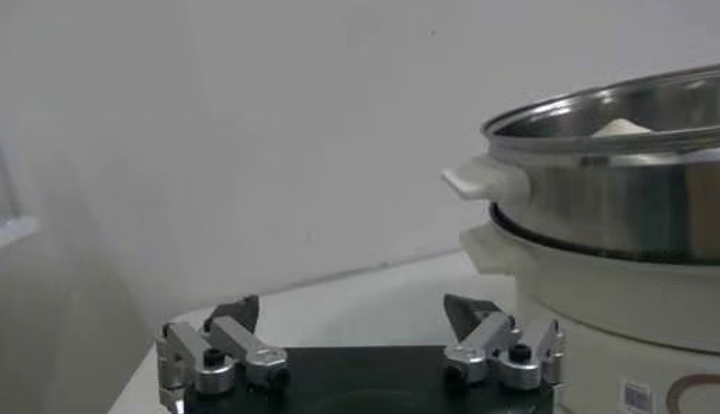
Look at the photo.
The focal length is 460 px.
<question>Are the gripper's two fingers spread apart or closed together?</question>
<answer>Spread apart</answer>
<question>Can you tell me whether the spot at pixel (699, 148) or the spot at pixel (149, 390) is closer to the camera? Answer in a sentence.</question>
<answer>Weighing the spot at pixel (699, 148) against the spot at pixel (149, 390) for camera distance, the nearer is the spot at pixel (699, 148).</answer>
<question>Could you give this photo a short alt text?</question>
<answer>A robot gripper reaches over a white table beside an electric cooker with a metal pan section on top.</answer>
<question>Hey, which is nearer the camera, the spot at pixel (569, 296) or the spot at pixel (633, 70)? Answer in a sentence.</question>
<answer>Checking the spot at pixel (569, 296) against the spot at pixel (633, 70), the one with less depth is the spot at pixel (569, 296).</answer>
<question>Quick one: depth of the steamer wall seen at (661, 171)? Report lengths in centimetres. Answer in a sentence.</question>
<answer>The image puts the steamer wall seen at (661, 171) at a depth of 24.3 centimeters.</answer>
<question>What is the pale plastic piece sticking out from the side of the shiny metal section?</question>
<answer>A handle</answer>
